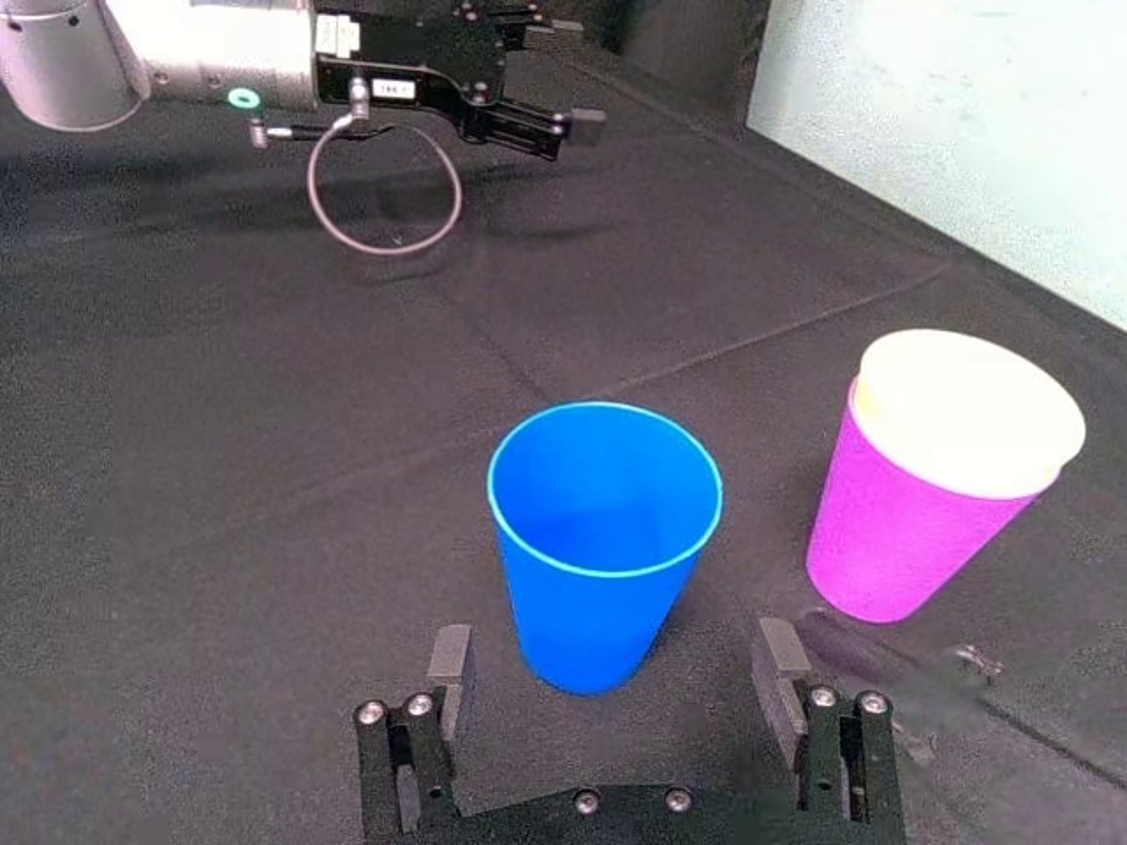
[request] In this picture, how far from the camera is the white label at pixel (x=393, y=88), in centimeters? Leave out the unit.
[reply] 35.7
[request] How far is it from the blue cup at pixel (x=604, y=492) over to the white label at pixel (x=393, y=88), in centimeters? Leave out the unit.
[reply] 25.7
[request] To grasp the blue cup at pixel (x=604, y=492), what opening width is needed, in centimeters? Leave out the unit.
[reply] 5.8
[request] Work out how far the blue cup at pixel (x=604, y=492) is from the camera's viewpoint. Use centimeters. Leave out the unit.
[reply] 23.1
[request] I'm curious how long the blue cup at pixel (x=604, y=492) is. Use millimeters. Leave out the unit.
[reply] 85
